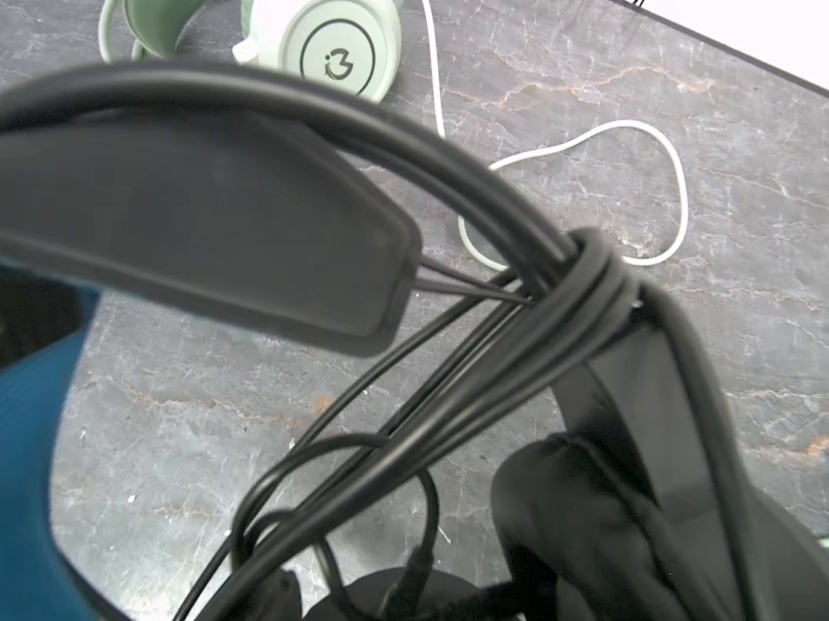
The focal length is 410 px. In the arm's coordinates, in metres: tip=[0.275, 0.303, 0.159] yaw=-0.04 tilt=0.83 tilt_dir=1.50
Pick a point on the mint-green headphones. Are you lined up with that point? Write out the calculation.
Mint-green headphones: pixel (327, 37)
Going straight down, the gripper lands at: (415, 543)
Offset right in the picture ~ -0.058 m
Offset up in the picture ~ 0.276 m
Picture right, in the arm's axes = (cos(yaw), sin(yaw)) = (cos(-0.04), sin(-0.04)) = (0.999, -0.040)
Picture up, in the arm's axes = (-sin(yaw), cos(yaw)) = (0.040, 0.999)
Move = offset right * picture right + offset up * picture up = -0.058 * (0.999, -0.040) + 0.276 * (0.040, 0.999) = (-0.047, 0.278) m
New position = tip + move = (0.275, 0.303) + (-0.047, 0.278) = (0.228, 0.581) m
Distance to move = sqrt((-0.047)**2 + 0.278**2) = 0.282 m
Lined up (within 0.02 m)? 0.282 >= 0.02, so no
